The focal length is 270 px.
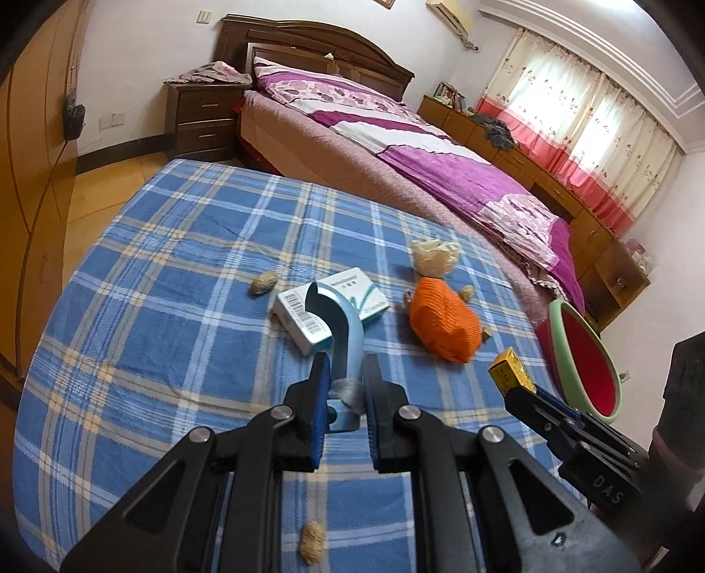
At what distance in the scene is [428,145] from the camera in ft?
4.342

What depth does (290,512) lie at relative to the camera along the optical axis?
0.390 feet

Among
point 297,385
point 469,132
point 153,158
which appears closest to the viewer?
point 297,385

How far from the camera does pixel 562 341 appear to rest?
0.290 meters

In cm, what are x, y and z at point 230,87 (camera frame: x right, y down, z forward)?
(-67.9, -116.0, 110.3)

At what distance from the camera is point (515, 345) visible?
0.306 meters

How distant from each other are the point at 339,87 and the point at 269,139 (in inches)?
35.19

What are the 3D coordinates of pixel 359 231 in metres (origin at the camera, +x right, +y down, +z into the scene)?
(0.012, -0.077, 0.339)

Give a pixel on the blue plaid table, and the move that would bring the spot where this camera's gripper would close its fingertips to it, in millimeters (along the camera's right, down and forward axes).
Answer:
[176, 309], offset (-134, -21, 50)

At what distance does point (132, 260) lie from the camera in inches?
7.37

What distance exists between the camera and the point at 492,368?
6.22 inches

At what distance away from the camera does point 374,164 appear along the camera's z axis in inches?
35.12

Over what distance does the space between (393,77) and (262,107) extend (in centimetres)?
180.5

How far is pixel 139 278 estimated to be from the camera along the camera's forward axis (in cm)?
18.1

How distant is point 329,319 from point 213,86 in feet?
5.326

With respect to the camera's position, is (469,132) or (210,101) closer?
(210,101)

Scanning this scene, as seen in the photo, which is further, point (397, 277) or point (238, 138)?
point (238, 138)

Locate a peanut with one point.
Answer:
(312, 540)

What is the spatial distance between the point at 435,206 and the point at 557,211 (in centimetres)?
251.6
